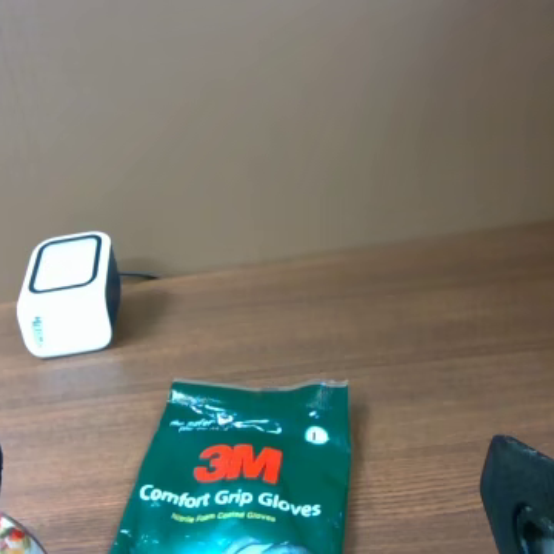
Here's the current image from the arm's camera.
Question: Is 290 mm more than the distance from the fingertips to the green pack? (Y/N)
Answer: Y

